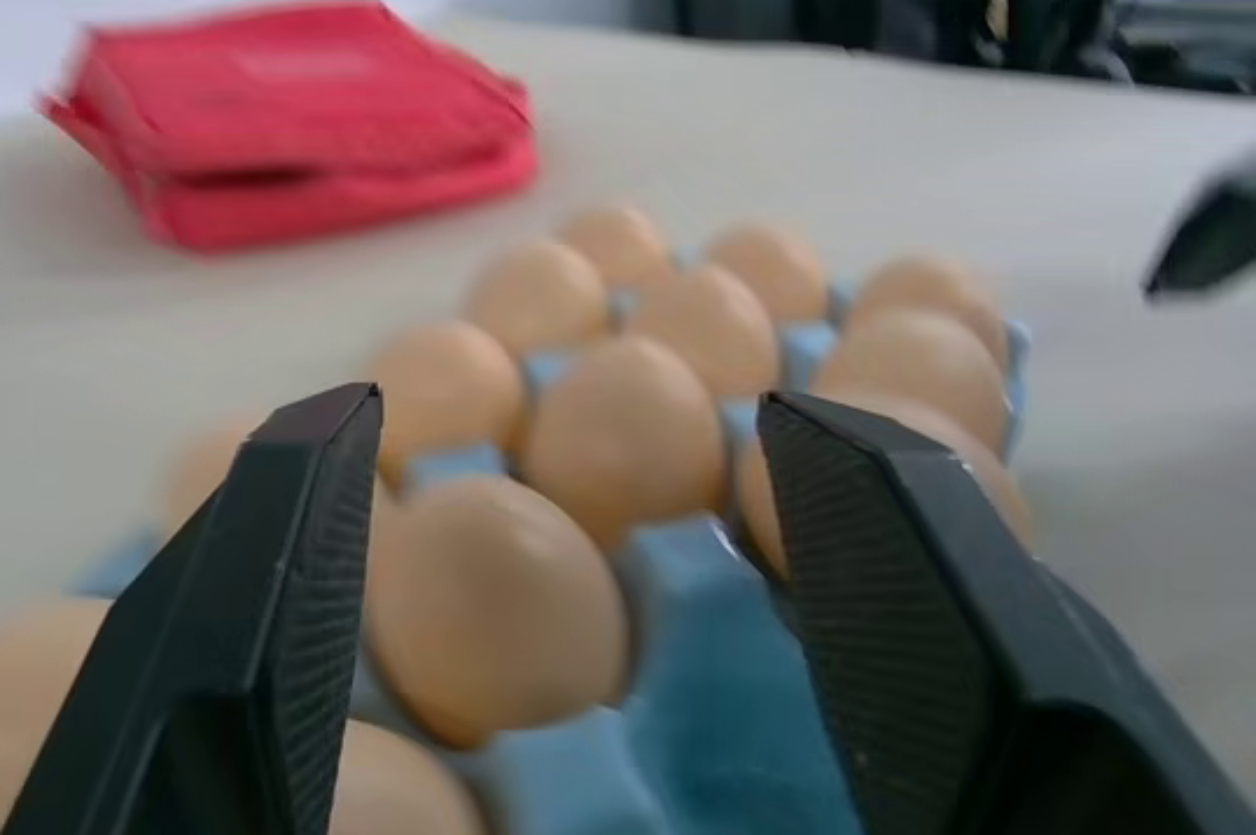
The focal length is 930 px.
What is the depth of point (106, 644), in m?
0.064
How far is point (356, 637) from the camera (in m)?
0.095
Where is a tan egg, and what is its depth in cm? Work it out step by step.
Pixel: (489, 602)
Edges: (497, 479), (497, 733)
Span in pixels = 733 − 479 = 254 px
Real span ≈ 3.6 cm
Distance = focal length × real span ÷ span in pixels = 930 × 3.6 ÷ 254 = 13.2 cm
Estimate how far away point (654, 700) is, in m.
0.137
